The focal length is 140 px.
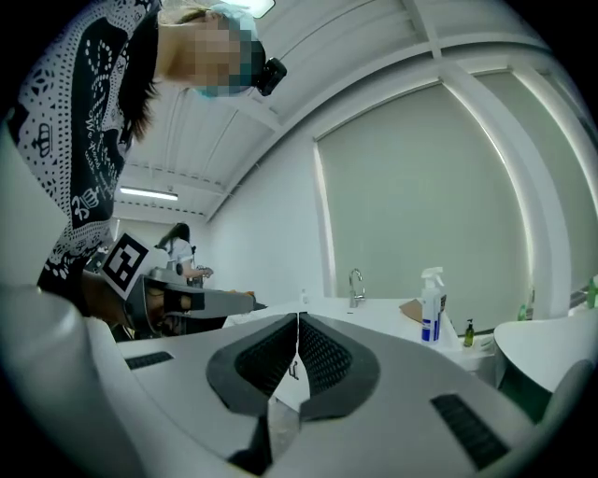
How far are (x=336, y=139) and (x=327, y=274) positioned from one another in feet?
4.425

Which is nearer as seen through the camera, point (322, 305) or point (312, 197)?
point (322, 305)

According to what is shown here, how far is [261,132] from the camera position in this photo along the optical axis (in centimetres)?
157.0

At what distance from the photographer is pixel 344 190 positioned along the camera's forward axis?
1.166 metres

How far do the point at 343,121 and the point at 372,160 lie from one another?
24.27 inches

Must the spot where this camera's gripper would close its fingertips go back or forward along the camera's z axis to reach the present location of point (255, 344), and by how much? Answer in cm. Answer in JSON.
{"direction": "back", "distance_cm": 4.8}

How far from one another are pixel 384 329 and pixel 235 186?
2958 mm

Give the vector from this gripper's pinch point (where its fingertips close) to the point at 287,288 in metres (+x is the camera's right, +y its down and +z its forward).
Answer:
(-0.122, 0.414, 1.232)

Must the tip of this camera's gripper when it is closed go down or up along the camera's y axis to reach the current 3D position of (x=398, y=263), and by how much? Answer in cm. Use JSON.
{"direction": "down", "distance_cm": 9.7}

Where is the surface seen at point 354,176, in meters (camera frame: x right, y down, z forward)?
(0.472, -0.567, 1.101)

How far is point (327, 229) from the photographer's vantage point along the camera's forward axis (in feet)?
4.048

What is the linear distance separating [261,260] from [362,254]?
1169mm

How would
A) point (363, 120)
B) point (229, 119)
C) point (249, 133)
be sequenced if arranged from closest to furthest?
point (363, 120) < point (229, 119) < point (249, 133)

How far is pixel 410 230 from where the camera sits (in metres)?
0.796

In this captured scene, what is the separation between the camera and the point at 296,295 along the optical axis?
125.1 cm

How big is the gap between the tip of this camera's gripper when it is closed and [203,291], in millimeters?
99

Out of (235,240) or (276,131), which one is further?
(235,240)

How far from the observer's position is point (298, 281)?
4.107 feet

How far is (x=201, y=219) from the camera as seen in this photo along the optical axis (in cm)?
369.8

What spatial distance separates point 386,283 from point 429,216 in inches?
21.48

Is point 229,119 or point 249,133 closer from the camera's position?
point 229,119

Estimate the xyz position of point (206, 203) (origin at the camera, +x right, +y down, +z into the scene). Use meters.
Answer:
(-2.517, -1.019, 3.242)

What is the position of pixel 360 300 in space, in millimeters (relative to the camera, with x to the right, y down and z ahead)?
(386, 376, 820)

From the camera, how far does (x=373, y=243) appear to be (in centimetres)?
97.1

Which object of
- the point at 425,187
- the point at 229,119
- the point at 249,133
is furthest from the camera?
the point at 249,133

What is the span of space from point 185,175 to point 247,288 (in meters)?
2.431

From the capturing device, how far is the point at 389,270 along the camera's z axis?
2.873ft
